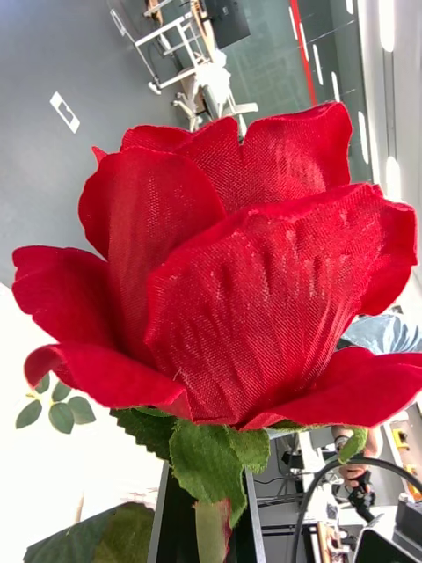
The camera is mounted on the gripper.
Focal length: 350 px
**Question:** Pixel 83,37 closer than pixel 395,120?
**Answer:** yes

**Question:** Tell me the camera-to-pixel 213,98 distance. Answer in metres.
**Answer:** approximately 4.50 meters

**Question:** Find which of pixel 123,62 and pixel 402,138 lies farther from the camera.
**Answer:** pixel 402,138

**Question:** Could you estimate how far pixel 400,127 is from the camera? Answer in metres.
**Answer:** approximately 4.49 meters

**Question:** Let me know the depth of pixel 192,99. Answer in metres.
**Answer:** approximately 4.64 meters

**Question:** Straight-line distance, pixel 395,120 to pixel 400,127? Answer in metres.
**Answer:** approximately 0.16 meters

